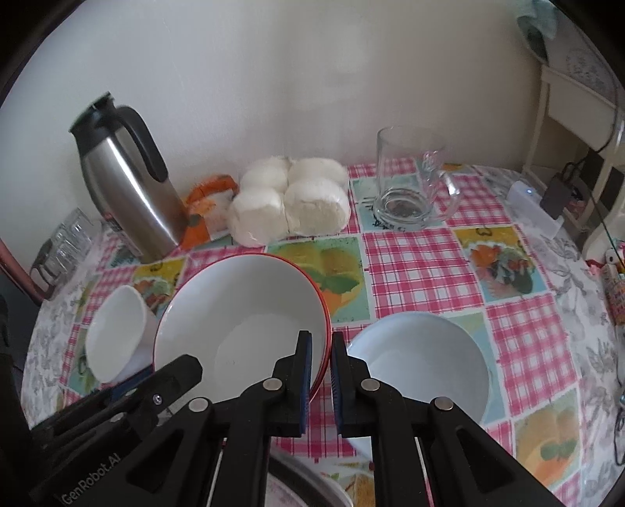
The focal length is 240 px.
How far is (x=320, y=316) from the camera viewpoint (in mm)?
126

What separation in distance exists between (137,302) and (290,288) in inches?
7.48

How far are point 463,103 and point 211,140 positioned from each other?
0.478m

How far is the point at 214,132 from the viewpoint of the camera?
351 mm

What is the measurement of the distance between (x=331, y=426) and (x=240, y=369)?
89 mm

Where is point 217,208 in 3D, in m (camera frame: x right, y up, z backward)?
(-0.136, 0.091, -0.302)

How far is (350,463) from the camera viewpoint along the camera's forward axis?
0.487 feet

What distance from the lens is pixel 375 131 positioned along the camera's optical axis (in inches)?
14.43

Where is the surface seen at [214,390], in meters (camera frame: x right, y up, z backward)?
(-0.070, -0.079, -0.141)

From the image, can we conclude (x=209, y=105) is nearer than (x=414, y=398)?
No

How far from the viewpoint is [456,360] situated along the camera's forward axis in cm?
14.7

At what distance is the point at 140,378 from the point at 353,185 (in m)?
0.359

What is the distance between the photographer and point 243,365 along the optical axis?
0.510ft

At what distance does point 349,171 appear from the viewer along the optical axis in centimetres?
37.8

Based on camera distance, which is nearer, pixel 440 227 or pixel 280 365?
pixel 280 365

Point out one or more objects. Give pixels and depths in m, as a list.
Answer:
- thermos (125, 183): 0.223 m

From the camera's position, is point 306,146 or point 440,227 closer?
point 440,227

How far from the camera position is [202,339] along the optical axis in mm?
156
